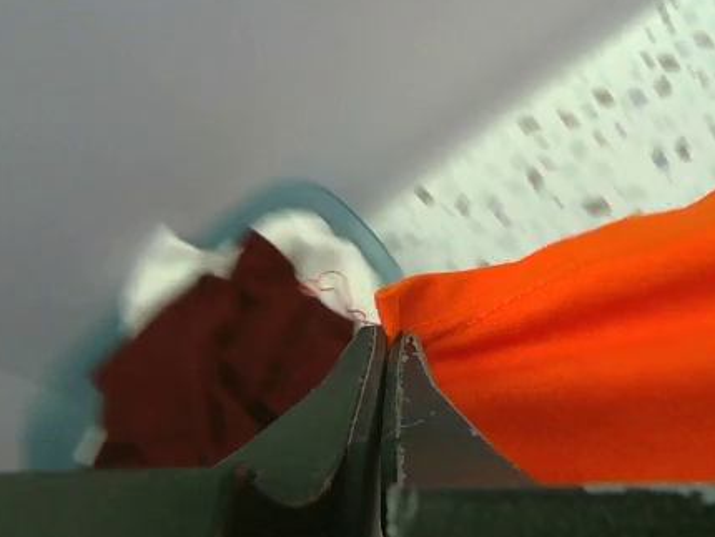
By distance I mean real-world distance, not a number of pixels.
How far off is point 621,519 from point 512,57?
0.678 meters.
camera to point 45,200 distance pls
0.554 meters.
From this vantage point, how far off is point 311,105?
0.598 meters.
